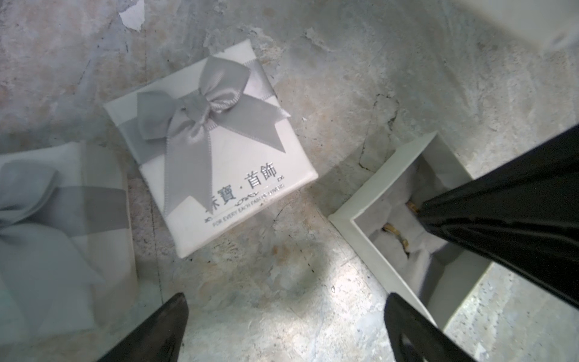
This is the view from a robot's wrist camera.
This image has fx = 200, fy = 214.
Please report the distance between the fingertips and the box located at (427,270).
9.3 cm
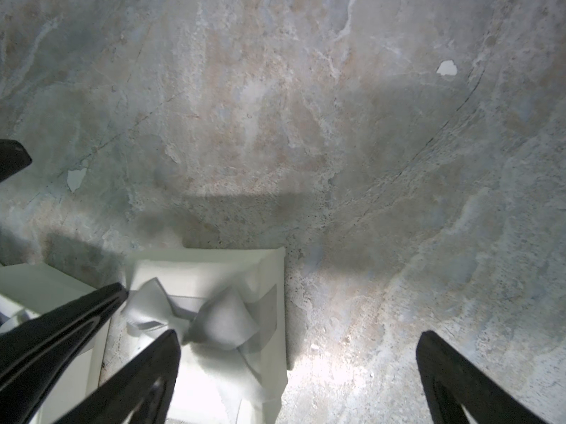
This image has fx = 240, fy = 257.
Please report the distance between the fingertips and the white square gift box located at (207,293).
4.3 cm
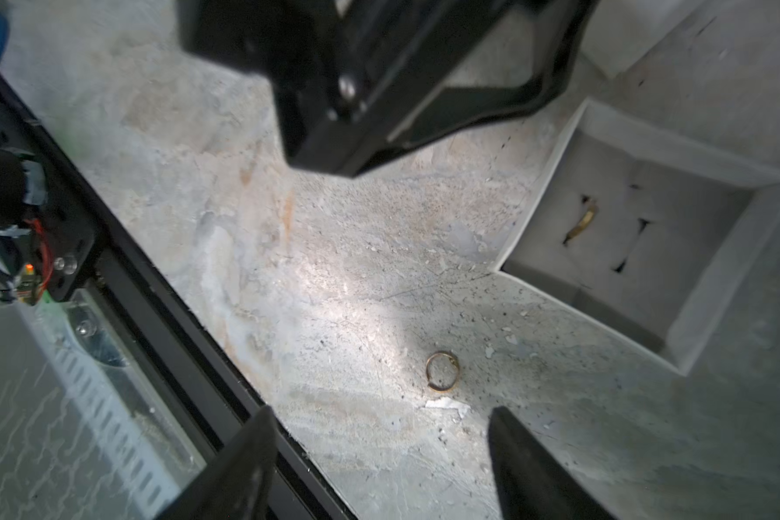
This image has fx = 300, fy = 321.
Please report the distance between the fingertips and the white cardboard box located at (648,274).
14.1 cm
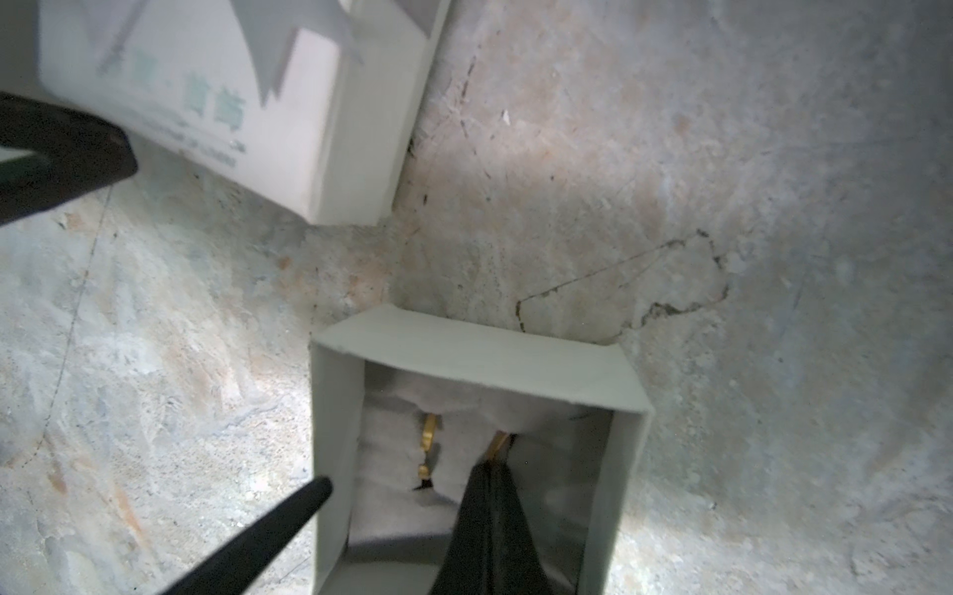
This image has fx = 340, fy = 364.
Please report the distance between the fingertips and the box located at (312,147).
8.9 cm
